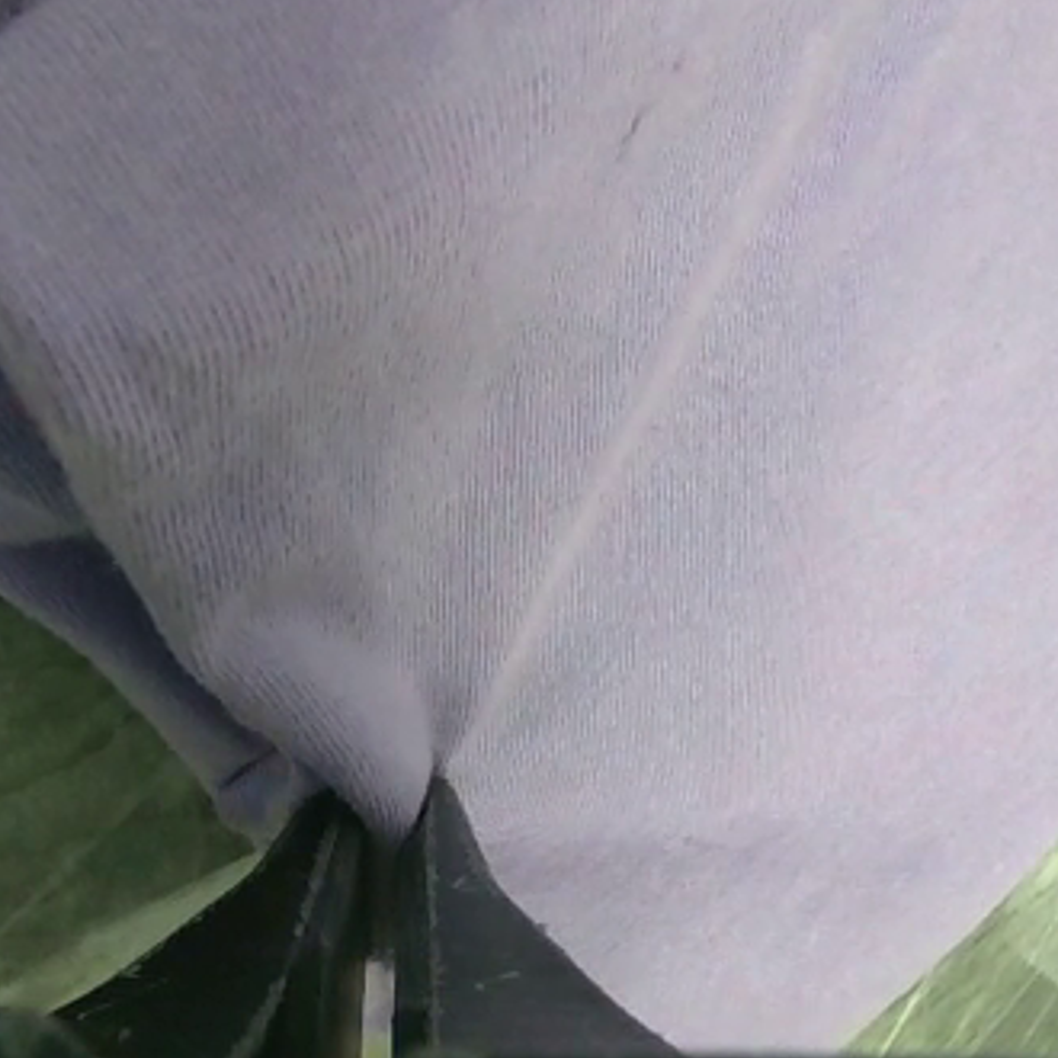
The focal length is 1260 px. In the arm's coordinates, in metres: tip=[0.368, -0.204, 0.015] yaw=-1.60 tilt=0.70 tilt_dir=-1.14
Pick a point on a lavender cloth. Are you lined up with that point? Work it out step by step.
Lavender cloth: pixel (697, 367)
Going straight down, the gripper lands at: (372, 787)
Gap right in the image ≈ 0.043 m
Gap up in the image ≈ 0.045 m
Image right, in the arm's axes = (cos(yaw), sin(yaw)) = (cos(-1.60), sin(-1.60)) = (-0.029, -1.000)
Image up, in the arm's axes = (-sin(yaw), cos(yaw)) = (1.000, -0.029)
Move = gap right · image right + gap up · image up = 0.043 · (-0.029, -1.000) + 0.045 · (1.000, -0.029) = (0.044, -0.044) m
New position = tip + move = (0.368, -0.204) + (0.044, -0.044) = (0.412, -0.248) m
Length of the move = √(0.044² + (-0.044)²) = 0.062 m
Lined up (within 0.02 m)? 0.062 ≥ 0.02, so no
